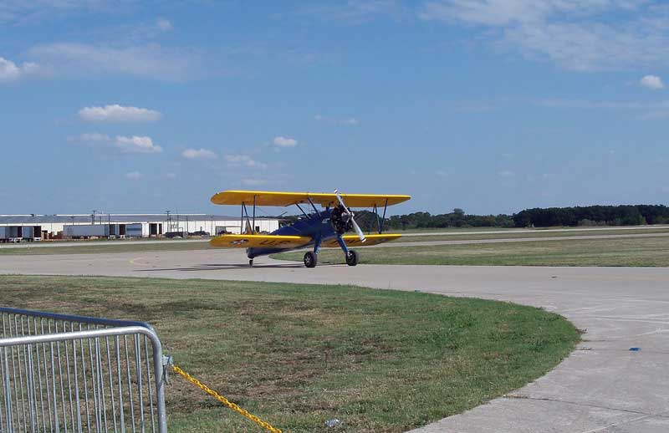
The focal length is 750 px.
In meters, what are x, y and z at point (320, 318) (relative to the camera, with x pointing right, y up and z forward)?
(-0.24, -1.80, 13.11)

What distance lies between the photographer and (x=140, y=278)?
78.6 feet

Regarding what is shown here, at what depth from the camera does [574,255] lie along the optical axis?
113 feet

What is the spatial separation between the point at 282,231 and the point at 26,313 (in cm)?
2801

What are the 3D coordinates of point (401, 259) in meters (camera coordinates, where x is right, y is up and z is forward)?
(3.07, -1.97, 34.06)

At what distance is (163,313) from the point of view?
14320 mm

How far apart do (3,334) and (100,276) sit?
1980 centimetres

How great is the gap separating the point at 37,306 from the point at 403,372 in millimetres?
10395

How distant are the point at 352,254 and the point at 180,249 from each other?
1226 inches

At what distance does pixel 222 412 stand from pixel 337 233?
24.9 metres

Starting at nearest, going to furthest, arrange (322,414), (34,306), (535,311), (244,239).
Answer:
(322,414), (535,311), (34,306), (244,239)

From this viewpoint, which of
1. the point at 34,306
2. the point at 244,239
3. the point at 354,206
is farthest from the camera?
the point at 354,206

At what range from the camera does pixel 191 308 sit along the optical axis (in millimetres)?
14977

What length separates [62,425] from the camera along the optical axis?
6469 millimetres

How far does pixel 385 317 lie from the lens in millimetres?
13219

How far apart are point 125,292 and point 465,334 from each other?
10163 mm

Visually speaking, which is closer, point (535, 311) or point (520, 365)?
point (520, 365)

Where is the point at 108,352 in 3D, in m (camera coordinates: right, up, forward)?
(-1.60, -0.96, 5.27)

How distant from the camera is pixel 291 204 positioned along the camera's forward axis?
110 ft

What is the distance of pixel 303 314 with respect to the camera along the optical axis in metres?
13.7

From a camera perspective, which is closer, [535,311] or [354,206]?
[535,311]

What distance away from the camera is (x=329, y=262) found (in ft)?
115

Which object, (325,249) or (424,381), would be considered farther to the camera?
(325,249)
